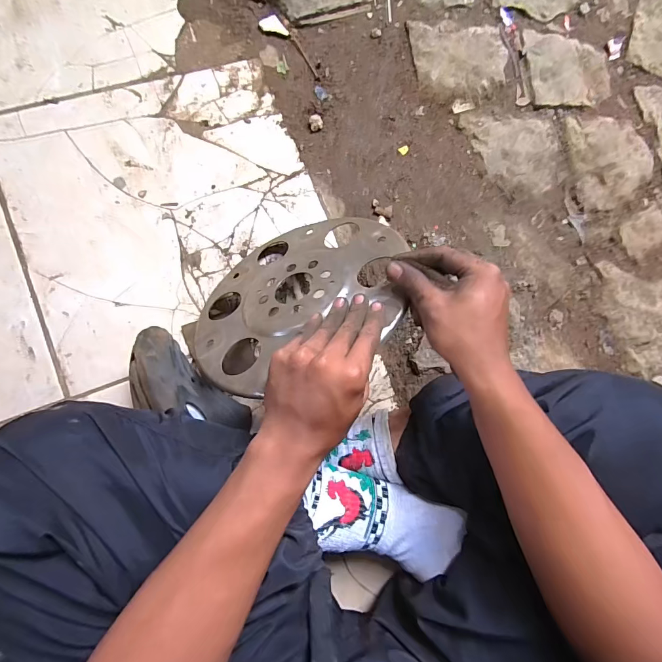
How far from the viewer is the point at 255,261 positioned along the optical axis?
0.500 meters

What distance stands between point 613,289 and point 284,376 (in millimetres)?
577

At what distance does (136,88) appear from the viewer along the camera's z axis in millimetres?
532

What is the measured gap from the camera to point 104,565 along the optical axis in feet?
0.883

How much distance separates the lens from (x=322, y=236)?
486 millimetres

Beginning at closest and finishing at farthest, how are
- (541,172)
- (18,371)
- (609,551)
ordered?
(609,551) → (18,371) → (541,172)

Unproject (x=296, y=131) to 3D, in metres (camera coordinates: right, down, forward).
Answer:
(-0.052, -0.302, 0.563)

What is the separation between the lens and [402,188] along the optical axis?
22.55 inches

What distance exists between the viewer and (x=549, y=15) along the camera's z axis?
2.091 feet

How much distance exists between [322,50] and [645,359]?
2.316ft

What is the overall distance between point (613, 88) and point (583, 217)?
253 mm

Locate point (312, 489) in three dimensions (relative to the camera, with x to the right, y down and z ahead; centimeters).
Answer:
(-1.9, 16.3, 38.2)

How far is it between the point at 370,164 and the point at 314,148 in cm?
8.8

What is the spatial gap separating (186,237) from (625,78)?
795 mm

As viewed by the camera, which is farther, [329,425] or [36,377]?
[36,377]

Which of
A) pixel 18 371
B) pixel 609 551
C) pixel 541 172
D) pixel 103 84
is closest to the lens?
pixel 609 551

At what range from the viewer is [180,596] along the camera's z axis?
0.253 metres

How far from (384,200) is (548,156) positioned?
0.941 ft

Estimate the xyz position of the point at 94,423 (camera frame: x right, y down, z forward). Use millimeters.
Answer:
(-198, 77, 311)

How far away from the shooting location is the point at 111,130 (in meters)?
0.517

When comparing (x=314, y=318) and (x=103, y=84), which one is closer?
(x=314, y=318)

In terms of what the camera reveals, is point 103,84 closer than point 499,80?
Yes

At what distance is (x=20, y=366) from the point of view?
46.8 cm
